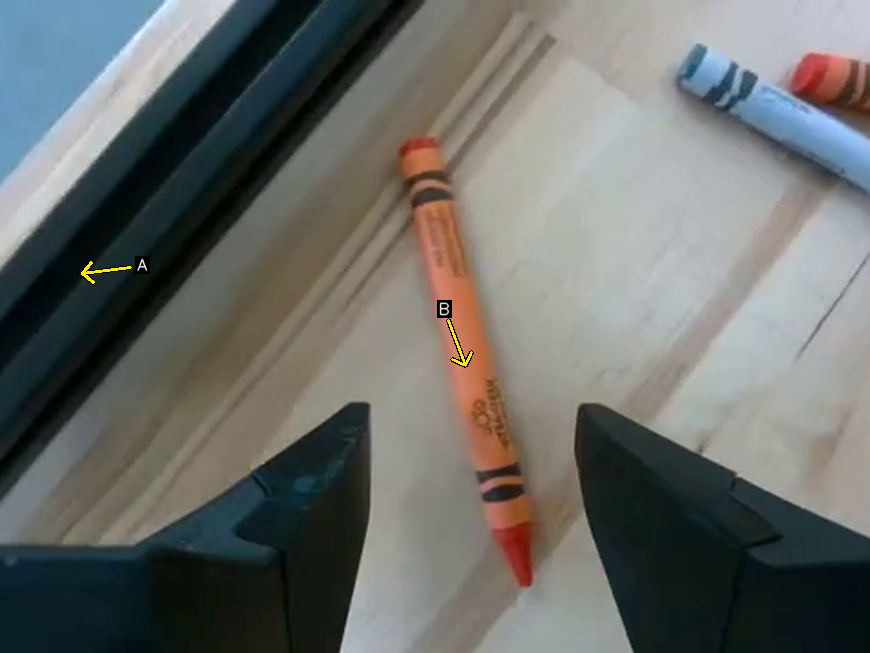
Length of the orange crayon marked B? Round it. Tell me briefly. About 9 cm.
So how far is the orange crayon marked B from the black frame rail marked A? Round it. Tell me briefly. Around 7 cm, point to point.
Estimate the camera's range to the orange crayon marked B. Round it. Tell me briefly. About 11 cm from the camera.
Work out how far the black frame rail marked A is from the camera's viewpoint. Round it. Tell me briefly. Close to 10 cm.
